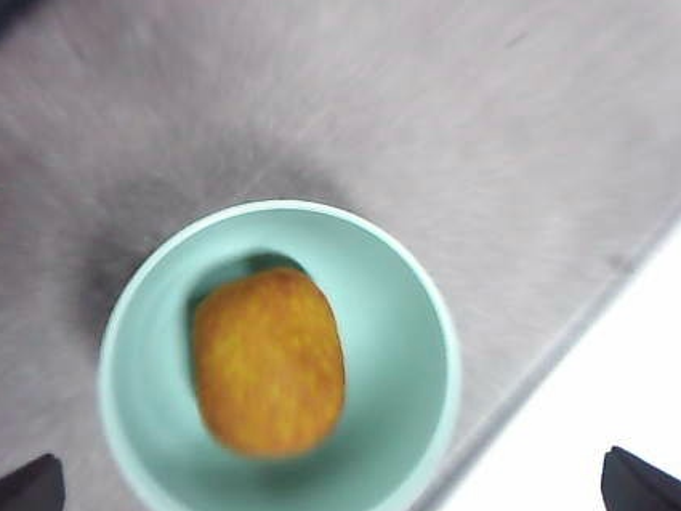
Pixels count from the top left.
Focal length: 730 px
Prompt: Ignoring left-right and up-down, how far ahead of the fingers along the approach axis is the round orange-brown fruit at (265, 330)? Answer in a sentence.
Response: Moving straight along its axis, the tool tip reaches the level of the round orange-brown fruit at (265, 330) after 133 mm.

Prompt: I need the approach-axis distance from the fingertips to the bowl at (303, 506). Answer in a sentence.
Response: For the fingertips to be even with the bowl at (303, 506), the arm must advance 115 mm.

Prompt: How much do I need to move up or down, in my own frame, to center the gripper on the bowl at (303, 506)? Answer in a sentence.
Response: In the eye-in-hand camera, the up/down gap between the gripper's aim and the bowl at (303, 506) is 93 mm down.

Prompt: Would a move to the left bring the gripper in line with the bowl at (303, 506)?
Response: Yes

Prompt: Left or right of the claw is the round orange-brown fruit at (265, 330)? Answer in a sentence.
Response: The lateral correction needed for the round orange-brown fruit at (265, 330) is to the left.

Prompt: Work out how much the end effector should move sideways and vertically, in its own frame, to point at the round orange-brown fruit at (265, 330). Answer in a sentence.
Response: Aligning the claw with the round orange-brown fruit at (265, 330) in the gripper frame takes 26 mm left and 32 mm down.

